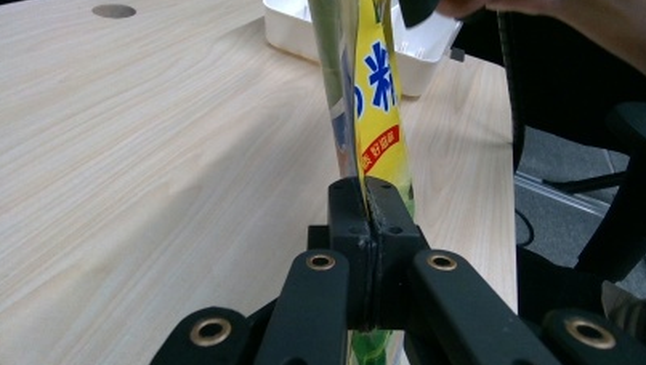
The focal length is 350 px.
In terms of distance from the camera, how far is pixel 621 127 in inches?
14.78

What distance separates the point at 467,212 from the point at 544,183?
1.406 metres

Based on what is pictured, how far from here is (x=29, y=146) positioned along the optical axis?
26.0cm

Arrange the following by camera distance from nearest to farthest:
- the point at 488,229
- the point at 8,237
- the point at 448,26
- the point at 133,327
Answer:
1. the point at 133,327
2. the point at 8,237
3. the point at 488,229
4. the point at 448,26

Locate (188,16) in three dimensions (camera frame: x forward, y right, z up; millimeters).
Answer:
(476, -183, 226)

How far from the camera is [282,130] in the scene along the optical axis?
325 millimetres

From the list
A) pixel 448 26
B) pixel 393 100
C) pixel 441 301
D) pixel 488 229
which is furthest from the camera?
pixel 448 26

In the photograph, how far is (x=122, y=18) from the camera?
0.440m

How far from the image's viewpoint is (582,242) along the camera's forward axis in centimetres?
122.3

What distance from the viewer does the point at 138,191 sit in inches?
9.74

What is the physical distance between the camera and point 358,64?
115 mm

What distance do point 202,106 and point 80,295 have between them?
0.196m

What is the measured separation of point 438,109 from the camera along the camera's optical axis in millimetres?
402

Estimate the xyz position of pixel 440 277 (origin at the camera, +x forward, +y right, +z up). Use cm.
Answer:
(6.8, 2.3, -1.9)

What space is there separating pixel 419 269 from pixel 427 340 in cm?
1.5

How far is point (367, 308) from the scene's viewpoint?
83mm

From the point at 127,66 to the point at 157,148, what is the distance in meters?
0.140

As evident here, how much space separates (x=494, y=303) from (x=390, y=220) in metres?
0.033

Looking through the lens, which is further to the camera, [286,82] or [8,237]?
[286,82]

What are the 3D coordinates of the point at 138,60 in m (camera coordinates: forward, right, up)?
(0.372, -0.196, 0.131)

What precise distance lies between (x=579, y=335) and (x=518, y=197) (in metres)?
1.485

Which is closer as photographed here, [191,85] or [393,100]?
[393,100]

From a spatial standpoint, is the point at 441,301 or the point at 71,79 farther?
the point at 71,79
